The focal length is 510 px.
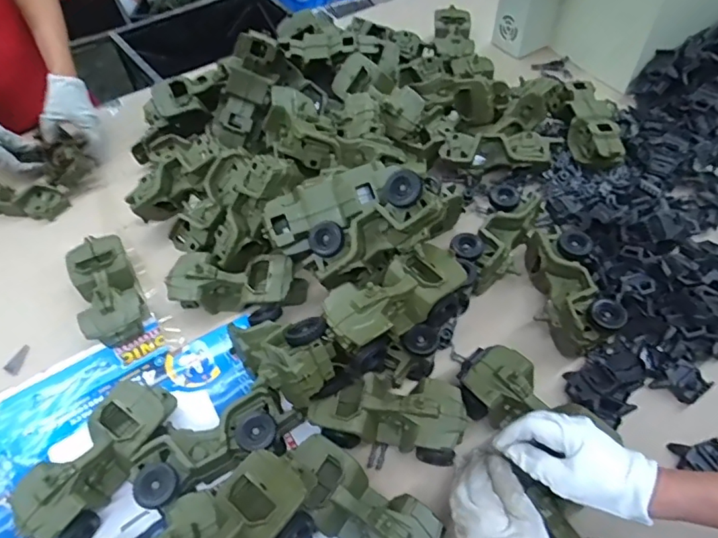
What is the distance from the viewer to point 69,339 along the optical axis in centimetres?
70.7

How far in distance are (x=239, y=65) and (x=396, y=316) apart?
46.6 cm

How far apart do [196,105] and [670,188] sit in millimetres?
776

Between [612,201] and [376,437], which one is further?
[612,201]

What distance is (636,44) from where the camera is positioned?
106.7cm

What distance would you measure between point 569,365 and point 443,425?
8.55 inches

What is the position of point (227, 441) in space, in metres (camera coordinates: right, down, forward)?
(-0.142, 0.187, 0.551)

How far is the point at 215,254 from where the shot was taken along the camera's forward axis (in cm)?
73.6

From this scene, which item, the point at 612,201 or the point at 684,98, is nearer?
the point at 612,201

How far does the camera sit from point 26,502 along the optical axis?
523 mm

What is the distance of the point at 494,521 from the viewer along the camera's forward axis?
468mm

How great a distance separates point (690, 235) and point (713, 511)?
44.4 cm

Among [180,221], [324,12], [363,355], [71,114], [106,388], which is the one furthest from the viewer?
[324,12]

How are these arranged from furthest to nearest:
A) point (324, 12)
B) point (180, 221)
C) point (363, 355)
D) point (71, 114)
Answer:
1. point (324, 12)
2. point (71, 114)
3. point (180, 221)
4. point (363, 355)

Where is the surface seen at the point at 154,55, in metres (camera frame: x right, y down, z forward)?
(-0.597, -0.623, 1.480)

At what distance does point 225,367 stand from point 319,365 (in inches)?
7.71

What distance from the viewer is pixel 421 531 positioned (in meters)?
0.492

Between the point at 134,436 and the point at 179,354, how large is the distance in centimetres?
14.4

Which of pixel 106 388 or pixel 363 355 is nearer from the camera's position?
pixel 363 355

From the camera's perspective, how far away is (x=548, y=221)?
78.0 centimetres

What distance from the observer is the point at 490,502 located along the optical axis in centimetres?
48.2

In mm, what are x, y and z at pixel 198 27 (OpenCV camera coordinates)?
(-467, -702, 1473)

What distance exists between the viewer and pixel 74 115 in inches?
34.77
